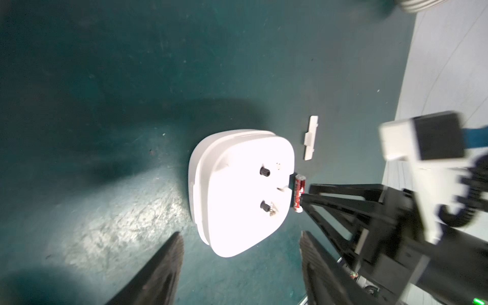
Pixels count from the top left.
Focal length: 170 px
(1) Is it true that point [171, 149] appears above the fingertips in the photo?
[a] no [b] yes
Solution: [b]
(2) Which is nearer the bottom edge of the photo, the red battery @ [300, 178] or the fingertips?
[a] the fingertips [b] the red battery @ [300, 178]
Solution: [a]
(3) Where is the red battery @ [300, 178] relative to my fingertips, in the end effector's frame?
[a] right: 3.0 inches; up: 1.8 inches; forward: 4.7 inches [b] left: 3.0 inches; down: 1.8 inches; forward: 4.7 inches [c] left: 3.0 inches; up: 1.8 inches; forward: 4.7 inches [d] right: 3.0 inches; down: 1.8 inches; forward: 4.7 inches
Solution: [d]
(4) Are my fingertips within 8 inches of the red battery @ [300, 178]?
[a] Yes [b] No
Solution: [a]
